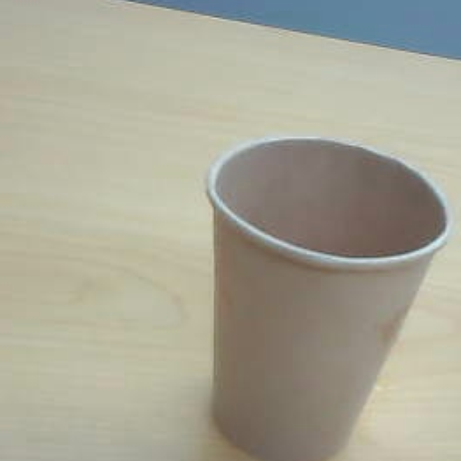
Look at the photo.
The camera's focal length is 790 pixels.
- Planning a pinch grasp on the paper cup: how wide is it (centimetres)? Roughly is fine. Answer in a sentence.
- The paper cup has a width of 6 cm.
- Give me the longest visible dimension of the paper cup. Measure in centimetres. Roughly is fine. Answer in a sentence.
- End to end, the paper cup spans about 11 cm.
